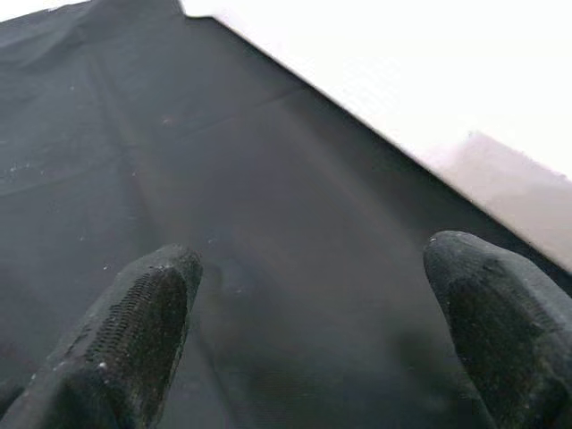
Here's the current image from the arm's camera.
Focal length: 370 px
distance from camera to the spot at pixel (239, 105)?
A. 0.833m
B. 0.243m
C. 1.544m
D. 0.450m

B. 0.243m

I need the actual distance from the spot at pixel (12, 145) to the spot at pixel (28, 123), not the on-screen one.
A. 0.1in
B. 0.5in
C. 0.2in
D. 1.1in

D. 1.1in

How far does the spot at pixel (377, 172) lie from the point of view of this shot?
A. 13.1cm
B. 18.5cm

B. 18.5cm

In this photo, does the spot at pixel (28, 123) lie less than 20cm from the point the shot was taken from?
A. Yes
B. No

B. No

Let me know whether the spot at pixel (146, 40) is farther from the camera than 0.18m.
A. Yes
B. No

A. Yes

